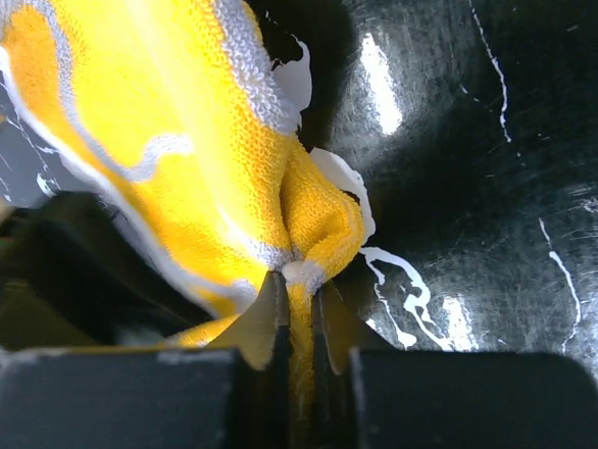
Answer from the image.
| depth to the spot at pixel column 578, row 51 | 3.1 inches. |
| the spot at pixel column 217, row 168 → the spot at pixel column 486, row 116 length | 2.8 inches. |
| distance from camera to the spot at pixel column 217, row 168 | 4.6 inches. |
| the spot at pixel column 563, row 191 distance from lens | 3.7 inches. |
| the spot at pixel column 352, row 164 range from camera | 4.6 inches. |
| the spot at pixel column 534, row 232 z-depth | 4.0 inches. |
